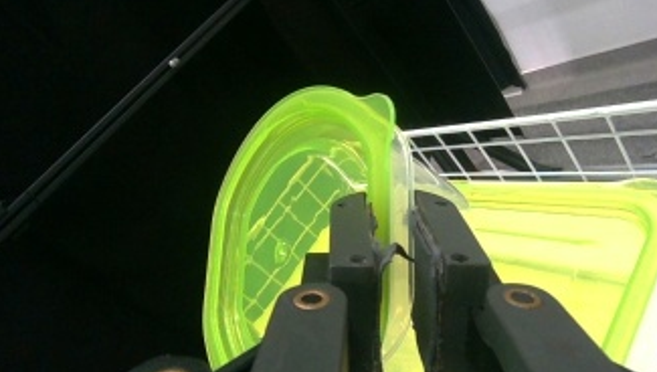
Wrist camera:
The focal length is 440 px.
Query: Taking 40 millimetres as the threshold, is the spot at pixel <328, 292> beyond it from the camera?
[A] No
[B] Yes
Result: B
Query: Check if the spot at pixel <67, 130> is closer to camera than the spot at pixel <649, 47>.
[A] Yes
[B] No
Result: A
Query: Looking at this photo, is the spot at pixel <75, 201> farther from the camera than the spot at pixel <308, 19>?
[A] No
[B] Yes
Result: A
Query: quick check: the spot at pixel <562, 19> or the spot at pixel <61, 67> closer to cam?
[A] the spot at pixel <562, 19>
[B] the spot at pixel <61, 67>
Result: B
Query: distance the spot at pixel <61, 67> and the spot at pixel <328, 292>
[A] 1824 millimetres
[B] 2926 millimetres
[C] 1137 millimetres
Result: C
